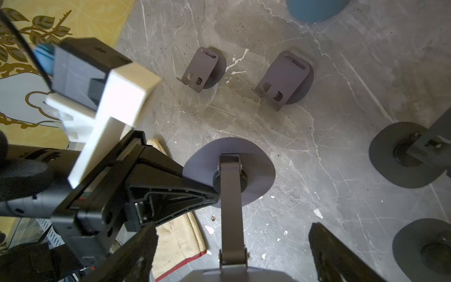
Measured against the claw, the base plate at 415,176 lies right.
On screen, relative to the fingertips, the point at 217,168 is higher.
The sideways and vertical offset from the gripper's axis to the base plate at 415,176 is 26cm to the right and 5cm down.
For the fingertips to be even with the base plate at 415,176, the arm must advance 12cm.
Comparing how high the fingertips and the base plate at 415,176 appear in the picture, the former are lower.
